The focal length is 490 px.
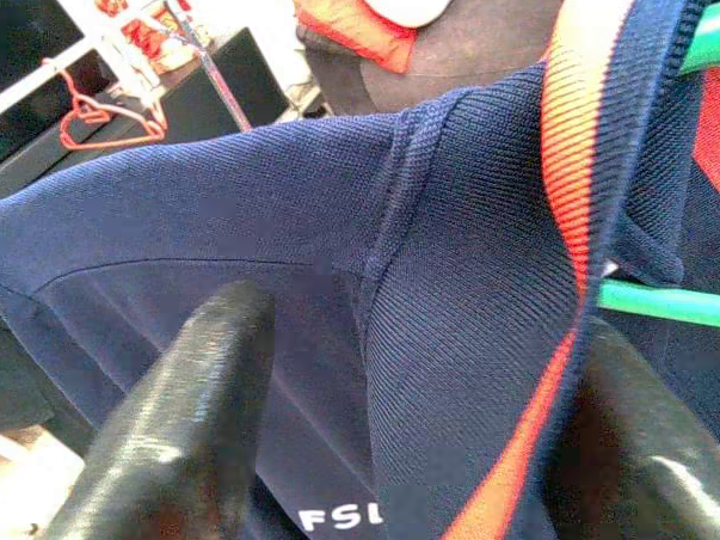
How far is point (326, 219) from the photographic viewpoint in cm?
9.9

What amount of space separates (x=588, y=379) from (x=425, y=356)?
0.03m

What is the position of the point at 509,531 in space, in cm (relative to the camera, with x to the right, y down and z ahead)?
(2.3, 4.1, 7.5)

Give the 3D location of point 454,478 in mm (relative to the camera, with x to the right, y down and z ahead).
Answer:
(16, 36, 84)

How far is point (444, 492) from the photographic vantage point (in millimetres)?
85

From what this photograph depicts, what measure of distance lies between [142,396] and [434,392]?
0.157ft

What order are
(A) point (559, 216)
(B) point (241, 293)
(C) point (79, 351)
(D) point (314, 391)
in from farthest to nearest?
1. (C) point (79, 351)
2. (D) point (314, 391)
3. (B) point (241, 293)
4. (A) point (559, 216)

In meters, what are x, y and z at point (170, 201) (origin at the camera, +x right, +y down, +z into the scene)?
(-0.043, -0.015, 0.108)

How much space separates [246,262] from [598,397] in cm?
7.6

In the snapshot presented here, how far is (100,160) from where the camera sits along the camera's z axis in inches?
4.54

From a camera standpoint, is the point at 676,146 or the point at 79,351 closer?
the point at 676,146

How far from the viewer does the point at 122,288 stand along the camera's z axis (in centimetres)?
13.3

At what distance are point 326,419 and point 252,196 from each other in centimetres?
7.1

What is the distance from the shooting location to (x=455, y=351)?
0.272 ft

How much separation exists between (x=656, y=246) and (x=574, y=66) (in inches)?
1.57

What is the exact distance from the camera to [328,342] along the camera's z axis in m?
0.12

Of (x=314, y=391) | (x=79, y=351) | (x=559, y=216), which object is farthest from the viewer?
(x=79, y=351)

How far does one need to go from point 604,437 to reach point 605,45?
0.05 m

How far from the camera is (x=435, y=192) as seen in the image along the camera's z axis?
0.272 feet

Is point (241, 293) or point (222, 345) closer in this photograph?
point (222, 345)

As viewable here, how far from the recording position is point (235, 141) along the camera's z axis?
0.10 meters

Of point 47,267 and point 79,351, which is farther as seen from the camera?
point 79,351

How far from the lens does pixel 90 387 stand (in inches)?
7.07
